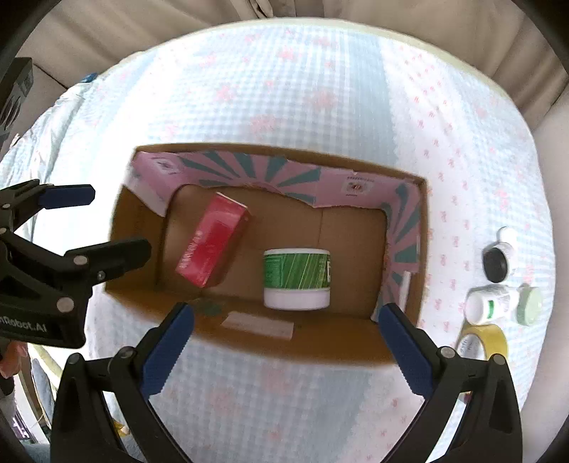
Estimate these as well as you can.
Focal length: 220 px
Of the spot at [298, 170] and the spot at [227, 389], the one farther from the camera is the spot at [227, 389].
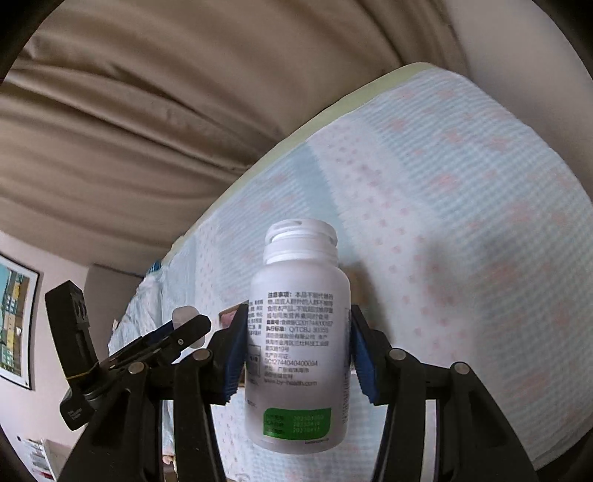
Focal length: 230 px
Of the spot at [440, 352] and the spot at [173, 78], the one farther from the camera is the spot at [173, 78].
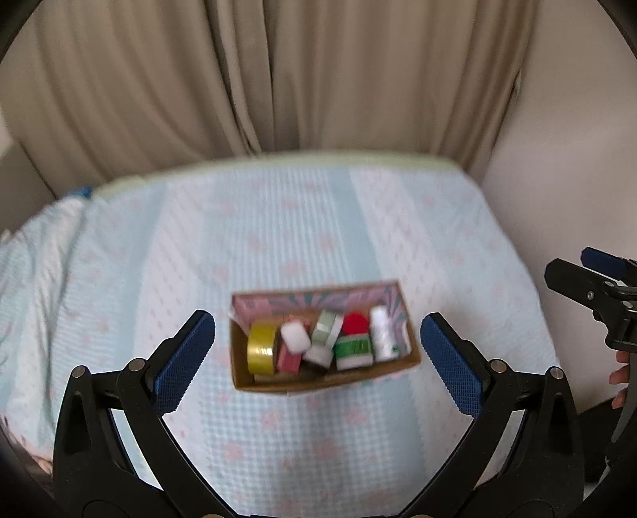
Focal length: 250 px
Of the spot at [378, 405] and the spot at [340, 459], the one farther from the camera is the spot at [378, 405].
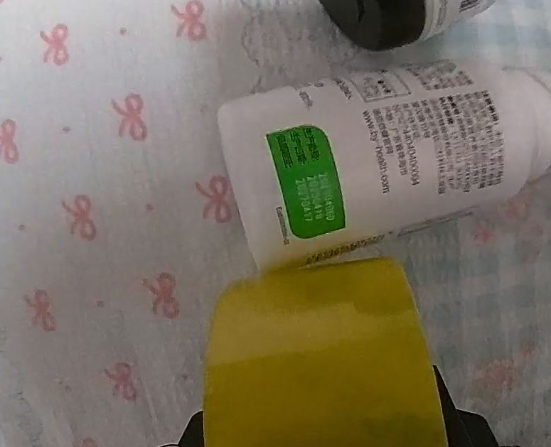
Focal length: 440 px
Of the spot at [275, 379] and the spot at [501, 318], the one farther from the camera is the spot at [501, 318].
